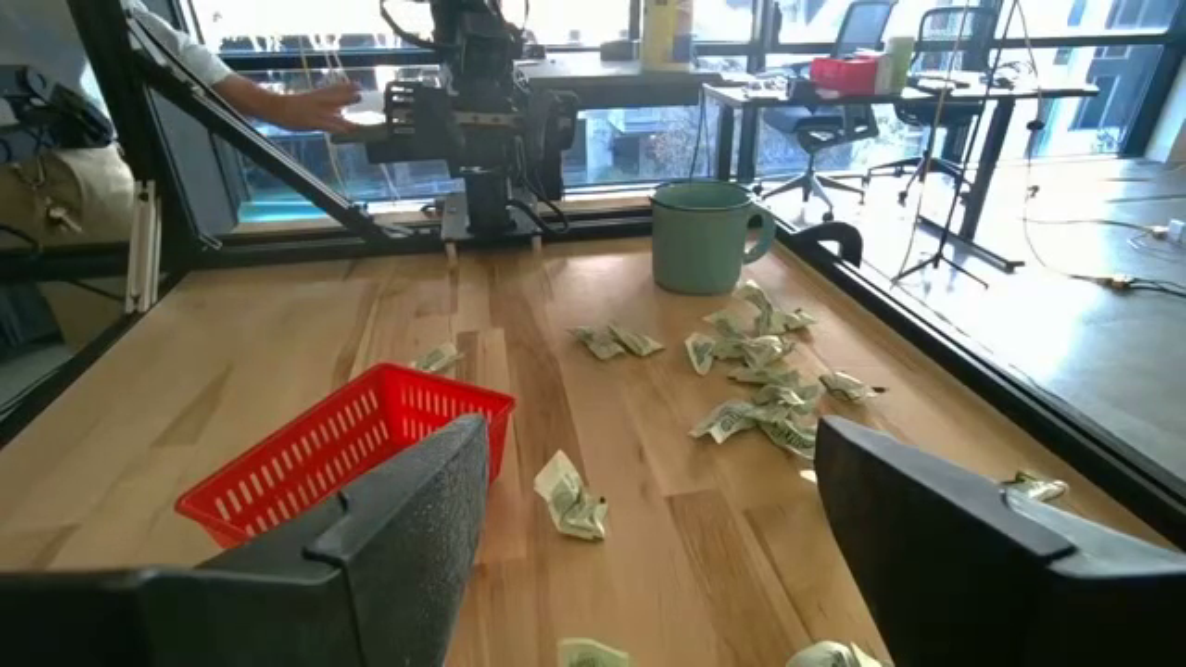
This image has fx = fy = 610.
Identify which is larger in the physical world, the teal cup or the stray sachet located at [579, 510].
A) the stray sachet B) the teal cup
B

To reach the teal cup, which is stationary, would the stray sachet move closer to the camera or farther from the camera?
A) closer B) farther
B

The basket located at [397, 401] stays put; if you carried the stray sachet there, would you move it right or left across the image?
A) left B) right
A

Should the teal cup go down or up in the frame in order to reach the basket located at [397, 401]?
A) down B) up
A

